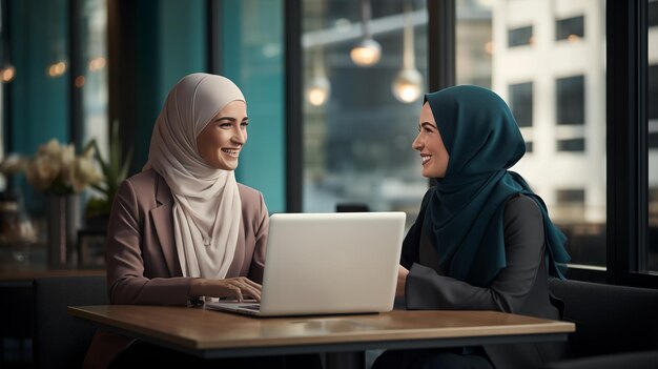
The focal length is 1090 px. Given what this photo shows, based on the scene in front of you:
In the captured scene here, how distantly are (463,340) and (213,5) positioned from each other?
483cm

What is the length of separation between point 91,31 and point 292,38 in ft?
12.8

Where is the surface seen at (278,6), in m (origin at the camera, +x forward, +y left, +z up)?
(6.14, 0.29, 1.01)

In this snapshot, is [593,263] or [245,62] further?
[245,62]

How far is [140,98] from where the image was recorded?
291 inches

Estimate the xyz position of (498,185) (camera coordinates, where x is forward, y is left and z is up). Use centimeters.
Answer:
(283, -44, 0)

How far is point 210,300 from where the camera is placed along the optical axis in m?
2.88

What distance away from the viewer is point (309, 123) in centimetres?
625

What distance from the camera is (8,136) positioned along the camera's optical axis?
11.2m

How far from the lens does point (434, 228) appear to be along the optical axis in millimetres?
2928

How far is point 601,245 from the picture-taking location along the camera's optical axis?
3.50 metres

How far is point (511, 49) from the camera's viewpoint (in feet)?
13.7

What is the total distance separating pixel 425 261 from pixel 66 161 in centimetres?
277

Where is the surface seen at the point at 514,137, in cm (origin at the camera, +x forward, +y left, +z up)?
(287, -49, 13)

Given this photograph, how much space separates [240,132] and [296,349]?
40.2 inches

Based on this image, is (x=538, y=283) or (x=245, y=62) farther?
(x=245, y=62)

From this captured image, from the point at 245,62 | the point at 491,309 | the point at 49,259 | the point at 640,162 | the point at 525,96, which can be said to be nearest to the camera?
the point at 491,309

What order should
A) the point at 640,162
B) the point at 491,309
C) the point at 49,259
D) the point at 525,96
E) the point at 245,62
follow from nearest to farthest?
the point at 491,309
the point at 640,162
the point at 525,96
the point at 49,259
the point at 245,62

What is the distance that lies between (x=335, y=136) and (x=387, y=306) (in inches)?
164

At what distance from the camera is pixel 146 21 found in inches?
289

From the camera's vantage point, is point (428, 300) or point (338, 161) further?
point (338, 161)

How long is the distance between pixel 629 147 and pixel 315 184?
10.3 feet

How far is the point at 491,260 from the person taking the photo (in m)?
2.69
